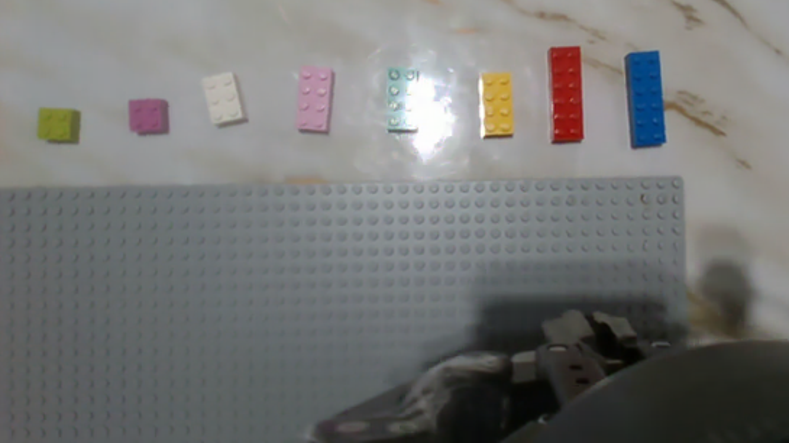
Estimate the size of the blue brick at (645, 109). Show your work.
Actual span ≈ 4.8 cm
Opposite edges: (641, 53), (648, 145)
Span in the image = √((648 − 641)² + (145 − 53)²) = 92 px
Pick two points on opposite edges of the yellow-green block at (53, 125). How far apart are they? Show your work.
Actual span ≈ 1.9 cm
Opposite edges: (38, 125), (78, 125)
Span in the image = 78 − 38 = 40 px
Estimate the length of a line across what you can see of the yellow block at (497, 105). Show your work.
Actual span ≈ 3.2 cm
Opposite edges: (497, 73), (497, 135)
Span in the image = 135 − 73 = 62 px
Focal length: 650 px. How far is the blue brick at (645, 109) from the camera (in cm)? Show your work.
Depth = focal length × actual span / span in the image = 650 × 4.8 / 92 = 33.9 cm
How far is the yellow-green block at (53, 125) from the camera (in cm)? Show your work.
Depth = focal length × actual span / span in the image = 650 × 1.9 / 40 = 30.9 cm
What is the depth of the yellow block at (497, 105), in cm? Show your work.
Depth = focal length × actual span / span in the image = 650 × 3.2 / 62 = 33.5 cm
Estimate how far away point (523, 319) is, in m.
0.339
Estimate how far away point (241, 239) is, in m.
0.336
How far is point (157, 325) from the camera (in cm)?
33.3
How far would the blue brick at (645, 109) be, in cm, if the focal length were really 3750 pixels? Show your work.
Depth = focal length × actual span / span in the image = 3750 × 4.8 / 92 = 195.7 cm
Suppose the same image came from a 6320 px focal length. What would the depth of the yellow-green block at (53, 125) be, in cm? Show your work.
Depth = focal length × actual span / span in the image = 6320 × 1.9 / 40 = 300.2 cm
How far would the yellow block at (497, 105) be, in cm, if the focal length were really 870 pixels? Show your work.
Depth = focal length × actual span / span in the image = 870 × 3.2 / 62 = 44.9 cm
